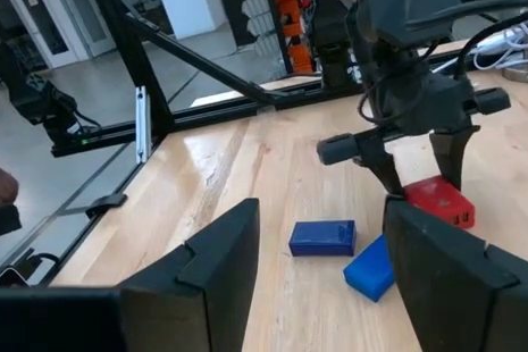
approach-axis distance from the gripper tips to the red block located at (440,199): 21cm
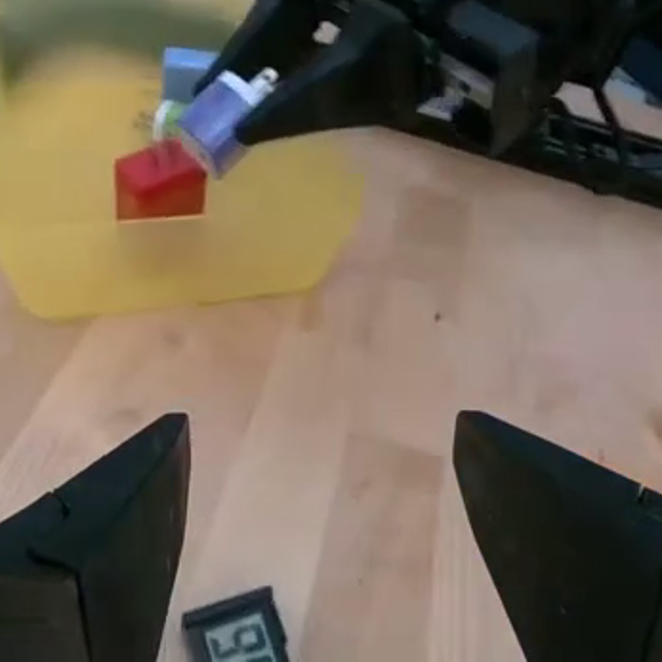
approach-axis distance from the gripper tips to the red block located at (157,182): 21cm
